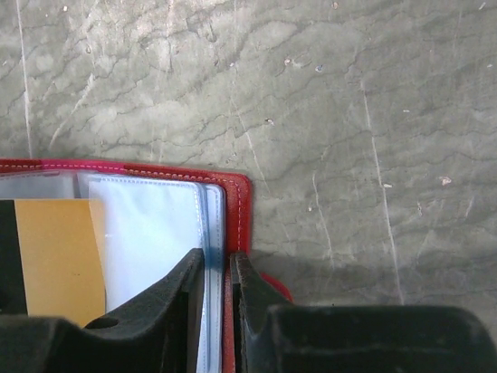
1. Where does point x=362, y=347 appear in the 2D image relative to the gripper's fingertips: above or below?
below
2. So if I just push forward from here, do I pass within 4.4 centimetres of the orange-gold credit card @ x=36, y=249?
nope
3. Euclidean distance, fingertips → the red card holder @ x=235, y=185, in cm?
3.0 centimetres
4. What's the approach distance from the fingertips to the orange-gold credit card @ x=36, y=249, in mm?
6 millimetres
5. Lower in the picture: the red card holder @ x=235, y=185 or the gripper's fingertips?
the gripper's fingertips
